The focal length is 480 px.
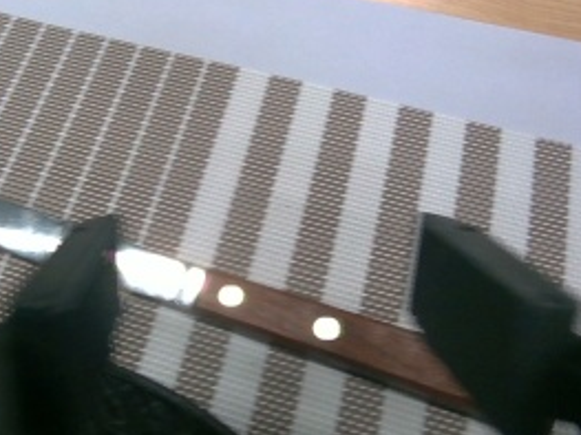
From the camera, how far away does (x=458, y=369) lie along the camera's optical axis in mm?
88

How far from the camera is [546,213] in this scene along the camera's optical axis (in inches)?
6.31

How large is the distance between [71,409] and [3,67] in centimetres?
14.1

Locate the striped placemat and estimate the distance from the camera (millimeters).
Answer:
(374, 153), 161 millimeters

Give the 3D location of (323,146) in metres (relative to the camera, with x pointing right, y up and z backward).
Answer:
(0.010, 0.023, -0.160)

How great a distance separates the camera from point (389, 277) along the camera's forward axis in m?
0.15

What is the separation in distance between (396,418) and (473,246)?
0.07 m

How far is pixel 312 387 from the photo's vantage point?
0.438 ft

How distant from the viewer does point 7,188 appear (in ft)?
0.47

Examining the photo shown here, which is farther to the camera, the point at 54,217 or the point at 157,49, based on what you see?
the point at 157,49

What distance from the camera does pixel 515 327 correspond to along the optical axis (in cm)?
7.5

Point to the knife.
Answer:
(197, 290)

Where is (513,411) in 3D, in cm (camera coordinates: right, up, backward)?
(3.3, -2.9, -7.7)

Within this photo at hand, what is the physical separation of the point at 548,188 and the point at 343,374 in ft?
0.29

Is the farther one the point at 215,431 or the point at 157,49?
the point at 157,49

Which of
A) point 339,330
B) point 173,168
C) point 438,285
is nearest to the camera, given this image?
point 438,285

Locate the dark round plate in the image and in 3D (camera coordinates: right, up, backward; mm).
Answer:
(151, 433), at (-32, -50, -106)

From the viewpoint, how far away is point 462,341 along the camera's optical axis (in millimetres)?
86

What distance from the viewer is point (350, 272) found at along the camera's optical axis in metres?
0.15
